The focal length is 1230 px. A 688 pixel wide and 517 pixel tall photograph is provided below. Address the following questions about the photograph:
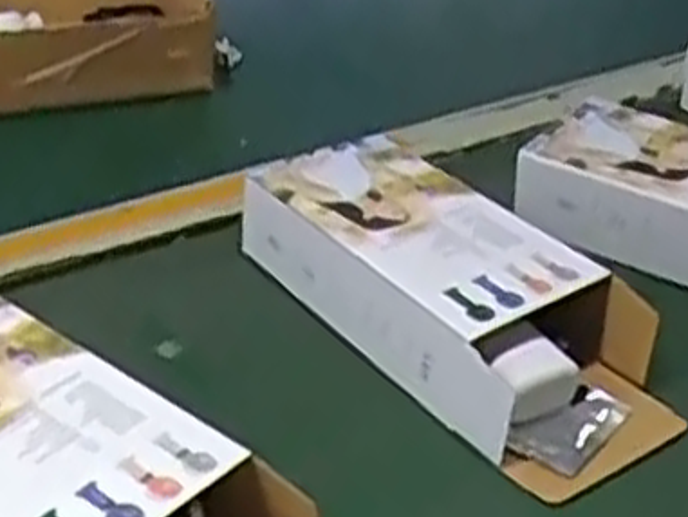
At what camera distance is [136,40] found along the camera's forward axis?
84.4 centimetres

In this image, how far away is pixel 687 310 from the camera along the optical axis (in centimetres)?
68.8

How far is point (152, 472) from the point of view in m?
0.479

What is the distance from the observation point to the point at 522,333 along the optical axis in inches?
23.66

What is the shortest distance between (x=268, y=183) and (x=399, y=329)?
12.8 centimetres

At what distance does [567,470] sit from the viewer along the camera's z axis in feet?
1.834

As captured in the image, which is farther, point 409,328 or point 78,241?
point 78,241

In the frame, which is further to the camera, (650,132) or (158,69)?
(158,69)

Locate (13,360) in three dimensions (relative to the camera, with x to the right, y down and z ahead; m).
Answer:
(-0.141, 0.043, 0.533)

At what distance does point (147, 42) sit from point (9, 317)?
336 mm

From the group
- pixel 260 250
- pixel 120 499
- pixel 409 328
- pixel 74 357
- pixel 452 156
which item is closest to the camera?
pixel 120 499

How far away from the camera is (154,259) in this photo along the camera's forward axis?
709 millimetres

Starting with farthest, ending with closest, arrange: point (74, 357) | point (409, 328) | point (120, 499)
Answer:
point (409, 328) > point (74, 357) > point (120, 499)

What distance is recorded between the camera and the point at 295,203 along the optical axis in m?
0.657

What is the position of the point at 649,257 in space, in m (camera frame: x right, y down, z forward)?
(0.173, 0.000, 0.691)

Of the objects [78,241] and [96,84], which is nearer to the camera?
[78,241]

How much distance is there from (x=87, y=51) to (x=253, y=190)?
0.761ft

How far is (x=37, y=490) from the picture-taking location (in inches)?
18.50

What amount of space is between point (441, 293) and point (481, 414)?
6.2 cm

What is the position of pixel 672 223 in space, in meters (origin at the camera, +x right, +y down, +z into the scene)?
(0.181, -0.019, 0.669)

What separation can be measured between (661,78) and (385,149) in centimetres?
28.6

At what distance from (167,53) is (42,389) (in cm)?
38.7

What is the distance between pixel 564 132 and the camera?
0.732 m
